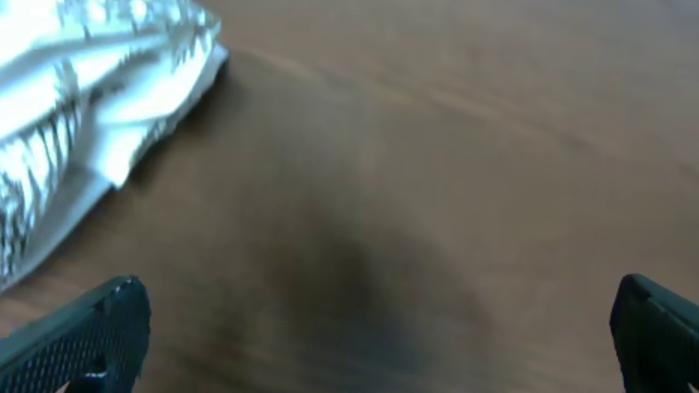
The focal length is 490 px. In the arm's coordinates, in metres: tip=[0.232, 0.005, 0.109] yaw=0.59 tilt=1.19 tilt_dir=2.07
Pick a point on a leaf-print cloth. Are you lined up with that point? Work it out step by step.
Leaf-print cloth: pixel (17, 114)
Spot straight below the gripper: below the picture
Offset right in the picture: about -0.102 m
Offset up in the picture: about 0.061 m
Picture right, in the arm's axes = (cos(yaw), sin(yaw)) = (cos(0.59), sin(0.59)) = (0.831, 0.556)
Picture up, in the arm's axes = (-sin(yaw), cos(yaw)) = (-0.556, 0.831)
Move = offset right * picture right + offset up * picture up = -0.102 * (0.831, 0.556) + 0.061 * (-0.556, 0.831) = (-0.119, -0.006) m
Target = tip + move = (0.232, 0.005) + (-0.119, -0.006) = (0.113, -0.001) m
Length of the move = sqrt((-0.119)^2 + (-0.006)^2) = 0.119 m
Lined up (within 0.02 m)? 0.119 >= 0.02, so no
